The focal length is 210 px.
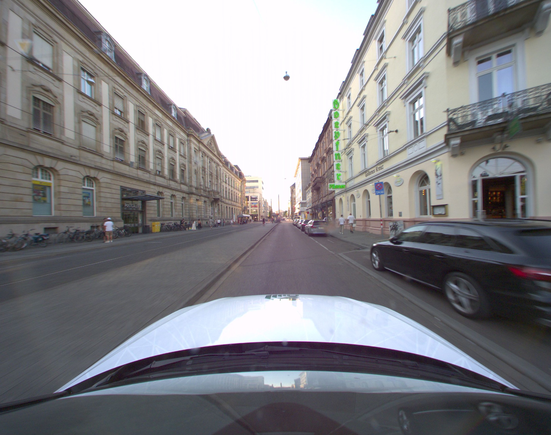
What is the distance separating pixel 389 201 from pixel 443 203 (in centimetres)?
609

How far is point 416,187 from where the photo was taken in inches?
468

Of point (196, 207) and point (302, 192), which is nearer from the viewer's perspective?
point (196, 207)

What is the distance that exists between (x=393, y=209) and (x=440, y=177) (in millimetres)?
4322

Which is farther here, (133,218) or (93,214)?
(133,218)

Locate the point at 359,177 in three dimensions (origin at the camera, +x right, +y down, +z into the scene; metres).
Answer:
(7.62, -3.61, 19.59)

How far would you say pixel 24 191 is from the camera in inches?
528

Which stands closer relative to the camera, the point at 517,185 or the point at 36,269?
the point at 36,269

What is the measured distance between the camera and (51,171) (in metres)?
15.3

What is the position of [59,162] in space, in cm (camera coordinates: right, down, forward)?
(-1661, -401, 1558)

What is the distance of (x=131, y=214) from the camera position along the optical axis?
26335 mm

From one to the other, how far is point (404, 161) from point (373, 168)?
4585 millimetres

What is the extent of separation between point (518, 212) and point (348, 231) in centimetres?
1302

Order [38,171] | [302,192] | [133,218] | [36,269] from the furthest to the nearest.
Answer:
[302,192] > [133,218] > [38,171] > [36,269]

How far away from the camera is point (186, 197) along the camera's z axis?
35950 mm

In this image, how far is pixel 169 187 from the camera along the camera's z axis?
98.8ft

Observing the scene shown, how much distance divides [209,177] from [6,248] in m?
36.2

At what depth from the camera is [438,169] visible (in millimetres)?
9600

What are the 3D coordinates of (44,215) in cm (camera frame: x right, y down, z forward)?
(-1717, -4, 1510)

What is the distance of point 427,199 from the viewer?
11287mm

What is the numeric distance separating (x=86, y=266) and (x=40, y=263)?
2649 mm

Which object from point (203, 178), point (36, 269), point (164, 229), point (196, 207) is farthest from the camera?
point (203, 178)

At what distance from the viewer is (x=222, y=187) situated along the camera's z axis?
2198 inches
